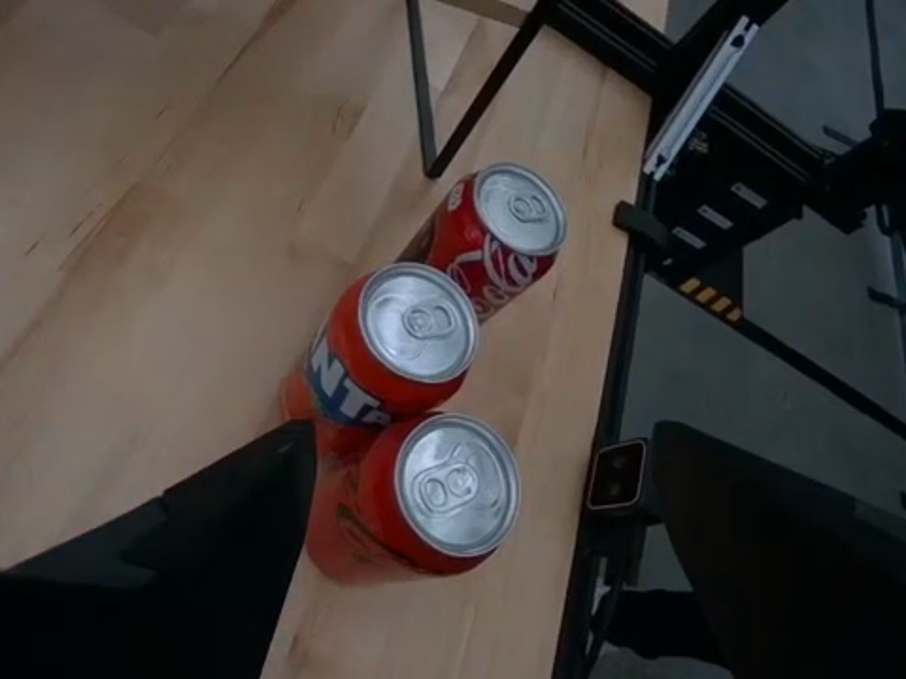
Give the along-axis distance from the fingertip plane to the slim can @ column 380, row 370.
About 12.6 centimetres
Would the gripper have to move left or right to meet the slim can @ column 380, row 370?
Left
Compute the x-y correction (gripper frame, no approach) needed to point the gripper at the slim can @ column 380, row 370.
Left by 3.1 centimetres, down by 3.6 centimetres
